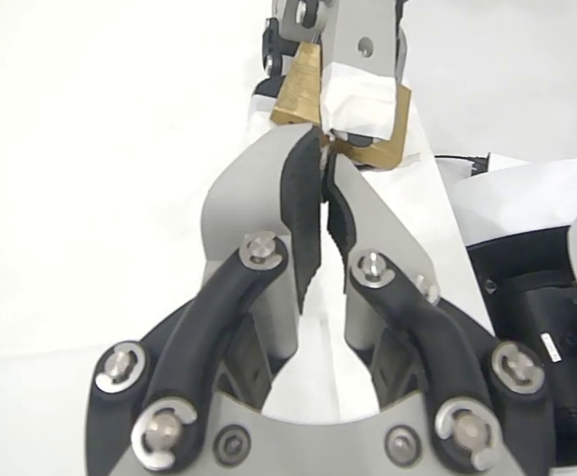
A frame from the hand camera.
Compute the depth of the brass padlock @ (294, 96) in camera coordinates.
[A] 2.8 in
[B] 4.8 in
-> B
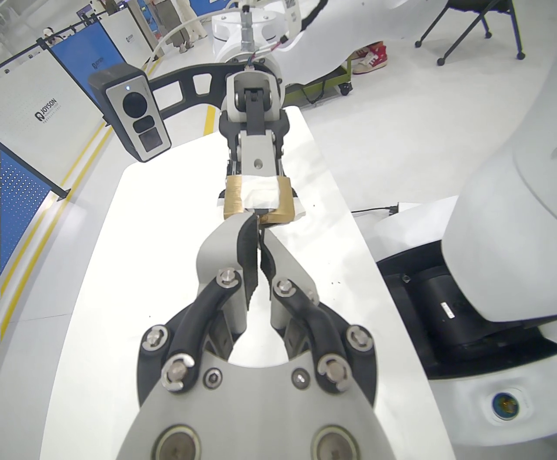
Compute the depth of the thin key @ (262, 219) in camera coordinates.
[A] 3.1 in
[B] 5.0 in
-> B
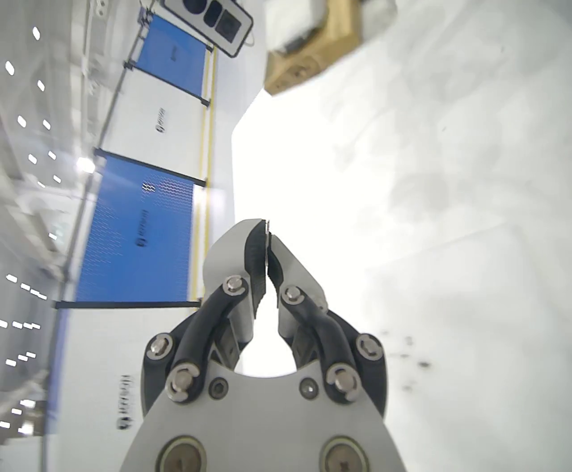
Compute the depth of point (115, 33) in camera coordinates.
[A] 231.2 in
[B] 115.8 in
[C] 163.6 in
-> B
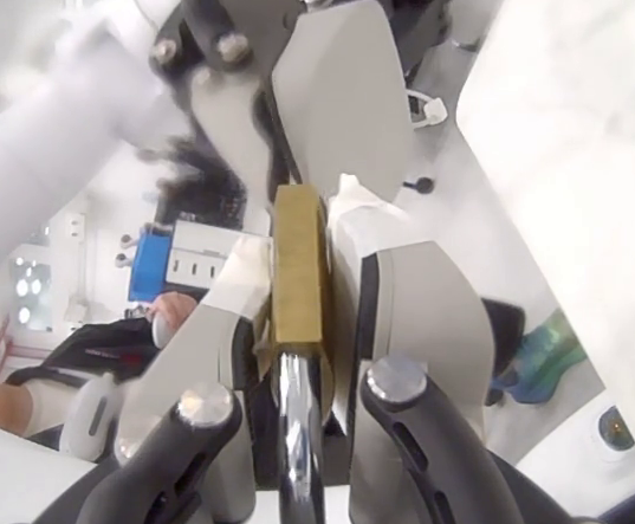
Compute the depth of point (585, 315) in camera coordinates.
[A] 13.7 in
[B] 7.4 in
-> A
